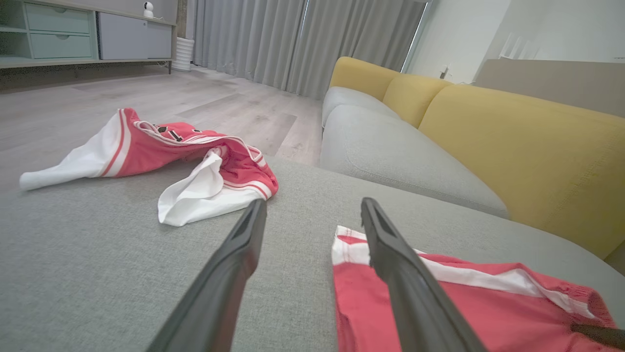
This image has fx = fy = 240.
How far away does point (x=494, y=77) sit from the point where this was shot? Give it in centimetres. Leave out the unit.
148.6
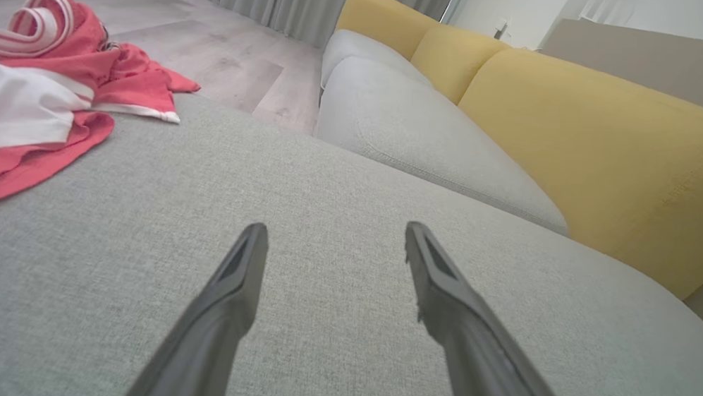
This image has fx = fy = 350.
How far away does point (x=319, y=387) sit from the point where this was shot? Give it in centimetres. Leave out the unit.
17.6
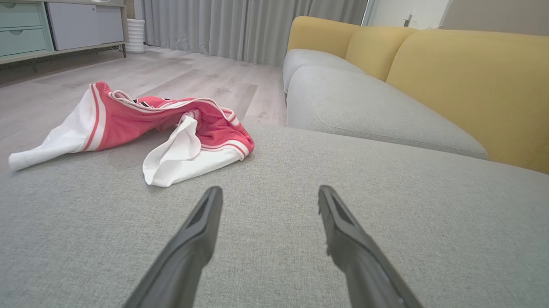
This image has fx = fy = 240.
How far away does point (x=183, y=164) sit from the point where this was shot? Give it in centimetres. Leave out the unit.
28.3
